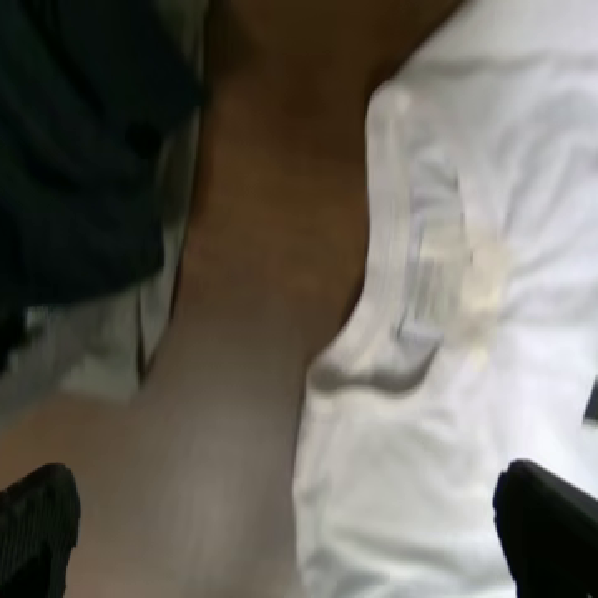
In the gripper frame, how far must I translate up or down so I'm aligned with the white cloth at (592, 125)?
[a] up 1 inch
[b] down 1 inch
[a] up 1 inch
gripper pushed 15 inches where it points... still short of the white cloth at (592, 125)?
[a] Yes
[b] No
[b] No
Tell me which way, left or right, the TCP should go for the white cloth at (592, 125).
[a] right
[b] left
[a] right
